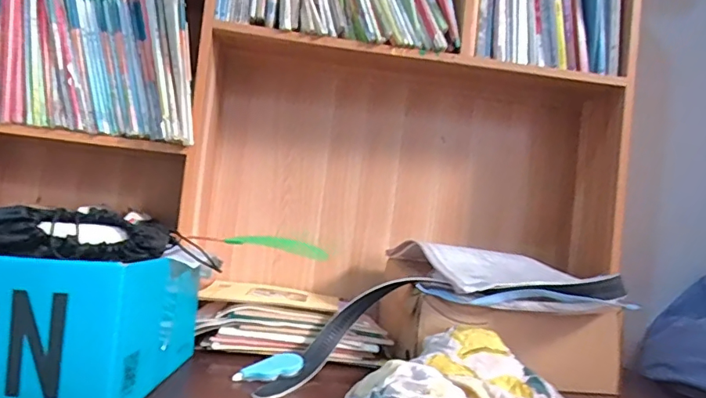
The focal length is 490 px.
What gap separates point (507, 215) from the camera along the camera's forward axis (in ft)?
4.098

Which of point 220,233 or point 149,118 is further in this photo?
point 220,233

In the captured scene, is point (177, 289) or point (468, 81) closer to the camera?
point (177, 289)

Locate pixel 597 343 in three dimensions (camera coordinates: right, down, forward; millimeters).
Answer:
(398, 235, 803)

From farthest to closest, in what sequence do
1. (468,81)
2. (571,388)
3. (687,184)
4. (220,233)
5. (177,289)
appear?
1. (687,184)
2. (220,233)
3. (468,81)
4. (571,388)
5. (177,289)

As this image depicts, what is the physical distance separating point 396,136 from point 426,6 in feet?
1.036

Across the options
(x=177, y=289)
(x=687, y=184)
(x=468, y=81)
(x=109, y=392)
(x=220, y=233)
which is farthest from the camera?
(x=687, y=184)

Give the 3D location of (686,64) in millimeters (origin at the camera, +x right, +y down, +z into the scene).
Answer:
(567, -229, 840)

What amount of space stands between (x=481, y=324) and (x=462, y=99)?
459 mm

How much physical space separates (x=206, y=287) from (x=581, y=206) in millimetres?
858

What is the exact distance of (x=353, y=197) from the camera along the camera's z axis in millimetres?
1055

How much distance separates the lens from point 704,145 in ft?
3.535

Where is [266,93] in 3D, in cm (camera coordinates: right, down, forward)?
(-18.0, -21.9, 102.7)

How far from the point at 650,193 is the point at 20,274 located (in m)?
1.214

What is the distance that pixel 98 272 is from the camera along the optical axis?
483mm

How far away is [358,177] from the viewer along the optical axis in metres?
1.067

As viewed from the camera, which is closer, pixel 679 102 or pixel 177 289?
pixel 177 289

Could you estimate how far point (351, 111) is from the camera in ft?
3.474

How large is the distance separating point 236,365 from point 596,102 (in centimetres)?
80.1

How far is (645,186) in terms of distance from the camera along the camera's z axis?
3.660ft

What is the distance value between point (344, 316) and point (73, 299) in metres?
0.396

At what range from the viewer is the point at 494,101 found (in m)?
0.999

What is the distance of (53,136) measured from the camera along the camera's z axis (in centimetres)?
80.9
